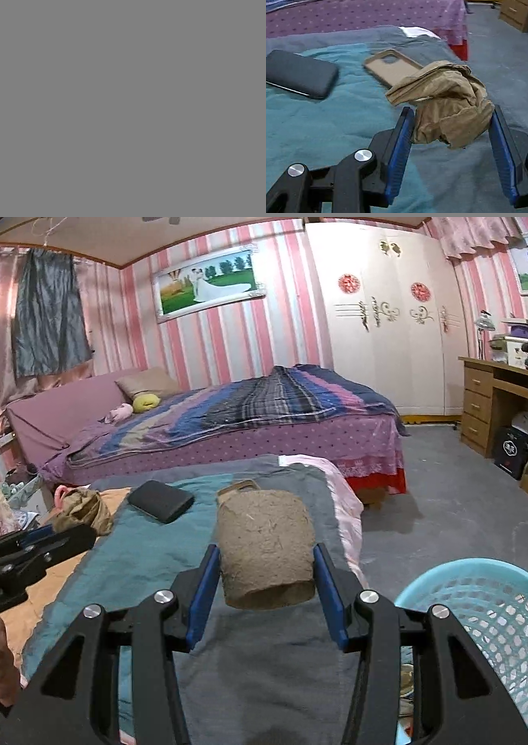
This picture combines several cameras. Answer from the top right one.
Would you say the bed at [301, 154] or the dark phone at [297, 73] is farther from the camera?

The dark phone

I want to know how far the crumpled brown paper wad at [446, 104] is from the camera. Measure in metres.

0.119 metres

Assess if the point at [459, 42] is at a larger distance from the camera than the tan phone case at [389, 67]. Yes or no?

Yes

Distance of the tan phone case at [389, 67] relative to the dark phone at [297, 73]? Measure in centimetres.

16.7 centimetres

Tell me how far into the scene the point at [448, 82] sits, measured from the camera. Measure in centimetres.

11.5 centimetres

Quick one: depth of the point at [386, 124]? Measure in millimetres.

314 millimetres

